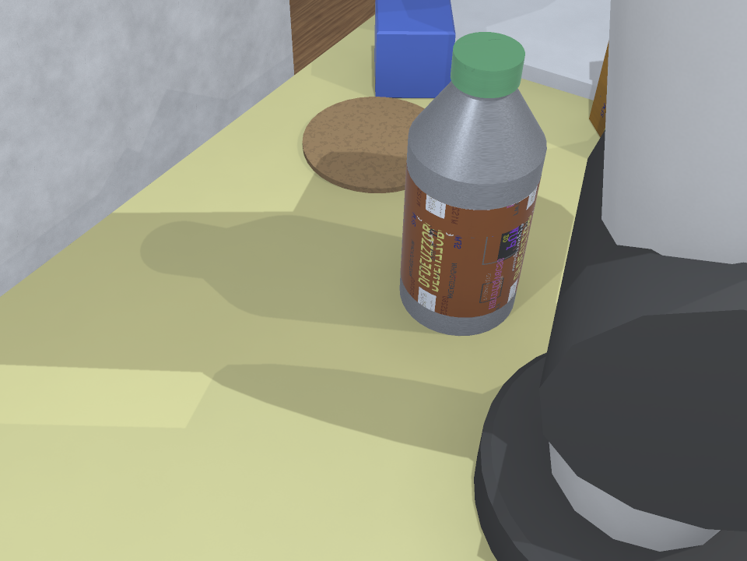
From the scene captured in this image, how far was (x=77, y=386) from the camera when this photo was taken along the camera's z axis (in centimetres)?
40.4

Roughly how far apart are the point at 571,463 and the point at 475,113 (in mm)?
156

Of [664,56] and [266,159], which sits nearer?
[664,56]

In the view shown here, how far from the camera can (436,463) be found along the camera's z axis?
0.378 meters

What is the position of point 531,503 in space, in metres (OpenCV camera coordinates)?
(0.063, 0.089, 0.327)

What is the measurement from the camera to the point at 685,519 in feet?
0.863

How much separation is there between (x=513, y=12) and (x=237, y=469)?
441 millimetres

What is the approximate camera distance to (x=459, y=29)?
2.065ft

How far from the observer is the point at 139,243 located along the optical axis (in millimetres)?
472

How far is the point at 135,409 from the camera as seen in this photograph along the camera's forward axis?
1.299 feet

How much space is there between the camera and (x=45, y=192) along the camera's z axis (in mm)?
856

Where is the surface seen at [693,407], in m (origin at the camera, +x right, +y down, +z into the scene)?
(0.088, 0.035, 0.224)

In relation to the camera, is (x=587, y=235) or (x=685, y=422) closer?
(x=685, y=422)

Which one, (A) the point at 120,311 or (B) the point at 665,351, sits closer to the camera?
(B) the point at 665,351

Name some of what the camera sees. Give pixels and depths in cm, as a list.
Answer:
- bottle (471, 191): 35.6 cm

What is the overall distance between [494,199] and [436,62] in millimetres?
221

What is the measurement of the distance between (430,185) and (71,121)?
59.8 cm

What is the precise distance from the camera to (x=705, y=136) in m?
0.187
